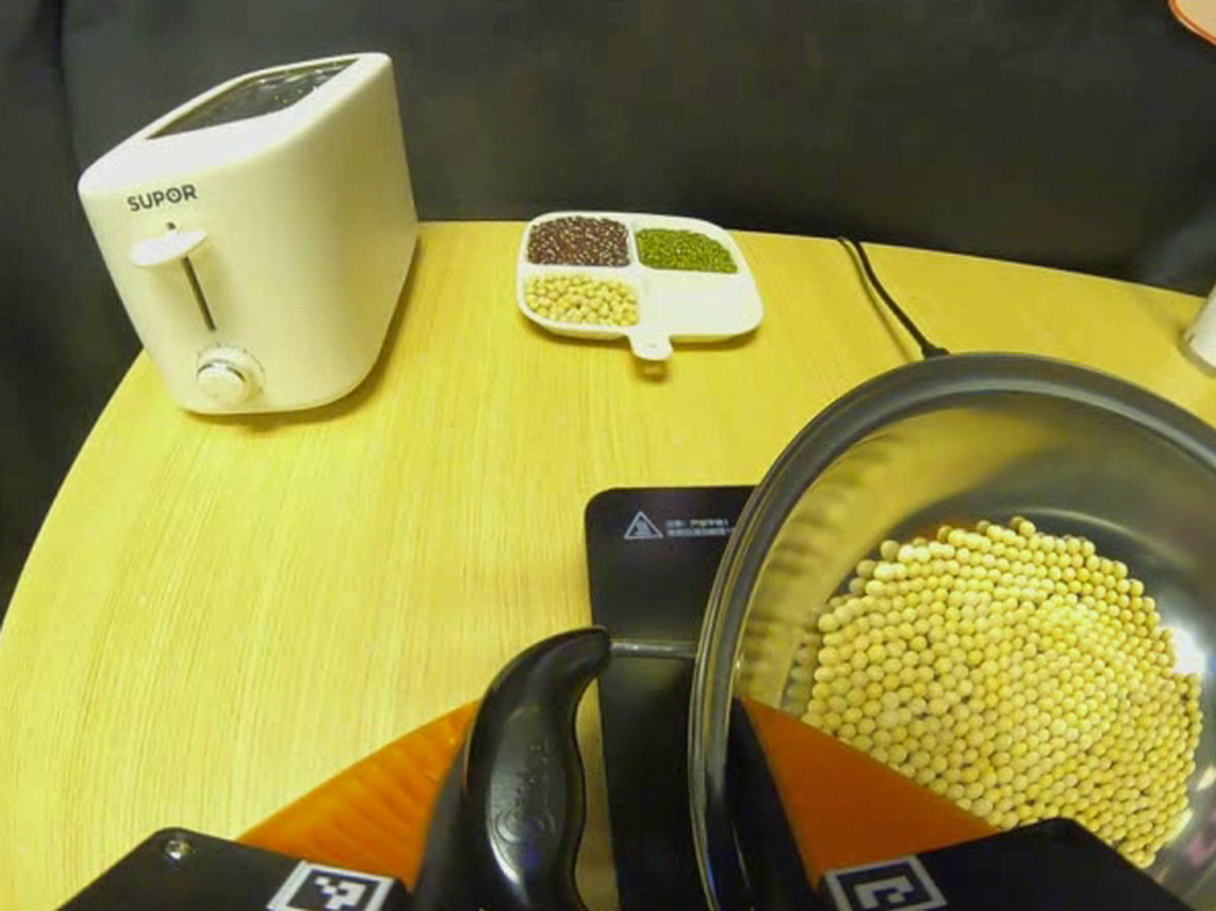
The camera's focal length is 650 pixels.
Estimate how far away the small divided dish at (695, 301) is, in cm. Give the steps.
True span: about 16.0 cm
Opposite edges: (515, 278), (759, 293)
Span in the image = sqrt((759 - 515)^2 + (293 - 278)^2) = 244 px
Depth = focal length * true span / span in the image = 650 * 16.0 / 244 = 42.6 cm
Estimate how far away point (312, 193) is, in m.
0.24
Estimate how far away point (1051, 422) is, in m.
0.18
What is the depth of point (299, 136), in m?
0.22
